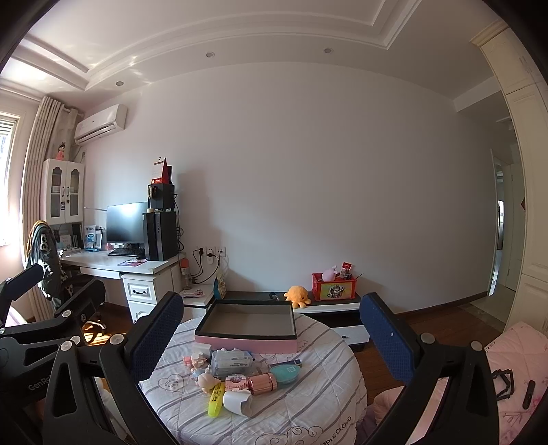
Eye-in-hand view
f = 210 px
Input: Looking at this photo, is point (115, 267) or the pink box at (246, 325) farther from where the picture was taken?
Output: That would be point (115, 267).
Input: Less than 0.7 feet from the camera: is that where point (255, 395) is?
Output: No
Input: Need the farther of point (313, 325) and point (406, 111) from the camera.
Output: Point (406, 111) is the farther one.
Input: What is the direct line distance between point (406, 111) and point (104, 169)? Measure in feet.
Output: roughly 10.8 feet
